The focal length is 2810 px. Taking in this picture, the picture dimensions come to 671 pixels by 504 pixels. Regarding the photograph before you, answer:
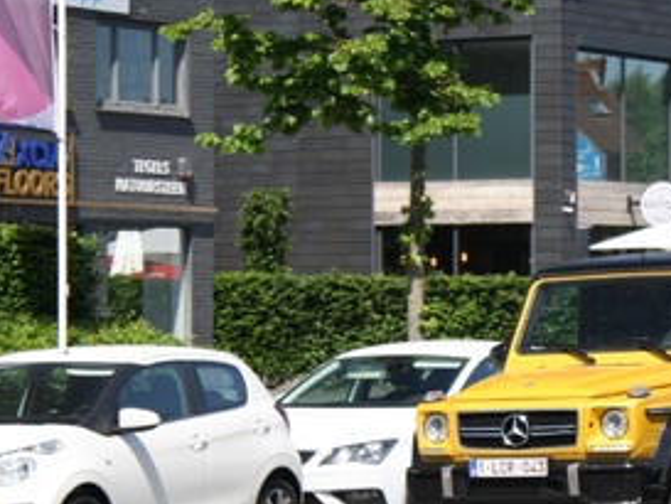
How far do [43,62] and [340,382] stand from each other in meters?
10.6

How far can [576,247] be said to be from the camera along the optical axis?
54.4 m

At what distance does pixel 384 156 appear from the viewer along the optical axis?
56837 mm

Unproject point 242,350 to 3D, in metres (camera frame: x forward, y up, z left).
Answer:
(49.29, -1.72, 1.63)

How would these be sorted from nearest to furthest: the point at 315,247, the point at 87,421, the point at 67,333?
the point at 87,421, the point at 67,333, the point at 315,247

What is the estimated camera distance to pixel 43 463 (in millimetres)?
18062

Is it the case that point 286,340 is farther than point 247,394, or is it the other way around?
point 286,340

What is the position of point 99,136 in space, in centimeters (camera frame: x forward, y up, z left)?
(4573, 187, 381)

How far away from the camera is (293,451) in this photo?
20.4 meters

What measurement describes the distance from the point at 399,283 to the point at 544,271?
2897cm

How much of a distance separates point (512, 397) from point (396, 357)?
15.9ft

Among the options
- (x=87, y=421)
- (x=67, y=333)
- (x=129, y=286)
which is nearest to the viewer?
(x=87, y=421)

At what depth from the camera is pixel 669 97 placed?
188ft

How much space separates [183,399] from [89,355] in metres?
0.72

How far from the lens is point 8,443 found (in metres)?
18.2

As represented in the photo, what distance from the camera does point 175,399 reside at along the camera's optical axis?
19619mm

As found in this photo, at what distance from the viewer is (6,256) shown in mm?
39528

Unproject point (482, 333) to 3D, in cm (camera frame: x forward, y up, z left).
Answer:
(4711, -136, -247)

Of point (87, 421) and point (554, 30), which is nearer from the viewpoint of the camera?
point (87, 421)

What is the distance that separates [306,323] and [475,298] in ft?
11.0

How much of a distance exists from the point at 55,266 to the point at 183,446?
21.3 metres

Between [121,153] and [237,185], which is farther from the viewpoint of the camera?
[237,185]

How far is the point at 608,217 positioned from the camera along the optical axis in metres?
55.3
